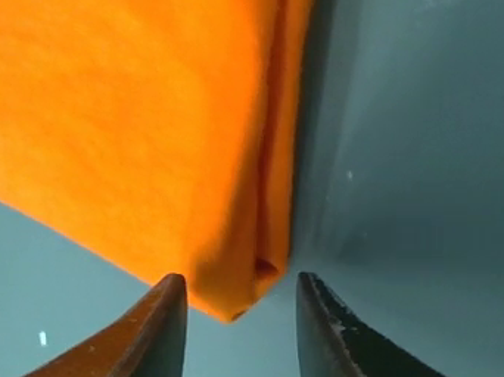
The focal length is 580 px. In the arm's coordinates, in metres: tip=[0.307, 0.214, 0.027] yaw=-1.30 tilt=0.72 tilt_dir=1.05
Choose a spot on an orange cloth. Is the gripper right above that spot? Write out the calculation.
Orange cloth: pixel (70, 27)
Spot straight below the gripper: (252, 276)
Error right in the picture ~ -0.059 m
Error up in the picture ~ 0.060 m
Picture right, in the arm's axes = (cos(yaw), sin(yaw)) = (cos(-1.30), sin(-1.30)) = (0.267, -0.964)
Picture up, in the arm's axes = (-sin(yaw), cos(yaw)) = (0.964, 0.267)
Move = error right * picture right + error up * picture up = -0.059 * (0.267, -0.964) + 0.060 * (0.964, 0.267) = (0.042, 0.073) m
Goal = tip + move = (0.307, 0.214) + (0.042, 0.073) = (0.349, 0.287) m
Length of the move = sqrt(0.042**2 + 0.073**2) = 0.084 m
Lined up (within 0.02 m)? 0.084 >= 0.02, so no
